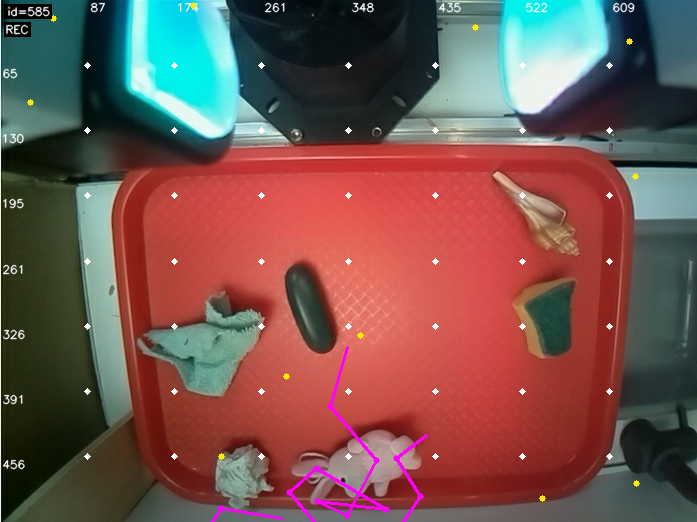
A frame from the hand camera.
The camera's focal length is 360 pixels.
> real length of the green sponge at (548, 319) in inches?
2.5
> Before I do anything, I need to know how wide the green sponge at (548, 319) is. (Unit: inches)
1.7
